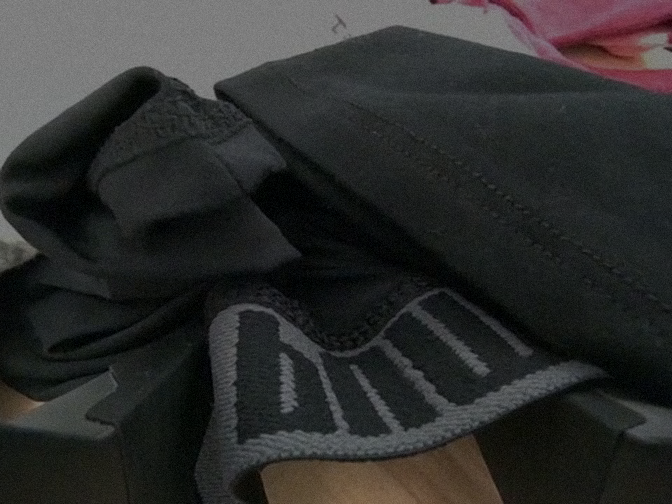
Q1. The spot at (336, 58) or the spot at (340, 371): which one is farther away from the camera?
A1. The spot at (336, 58).

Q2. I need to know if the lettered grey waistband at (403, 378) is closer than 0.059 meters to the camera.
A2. No.

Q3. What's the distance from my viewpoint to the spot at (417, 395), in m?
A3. About 0.071 meters.

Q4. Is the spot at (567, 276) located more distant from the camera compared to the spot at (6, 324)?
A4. No.

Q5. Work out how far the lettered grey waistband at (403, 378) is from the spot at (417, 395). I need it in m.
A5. About 0.004 meters.

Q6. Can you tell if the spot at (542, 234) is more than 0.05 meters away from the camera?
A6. Yes.

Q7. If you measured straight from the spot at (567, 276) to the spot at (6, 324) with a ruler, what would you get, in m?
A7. About 0.142 meters.

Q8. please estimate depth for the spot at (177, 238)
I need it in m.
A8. About 0.084 meters.

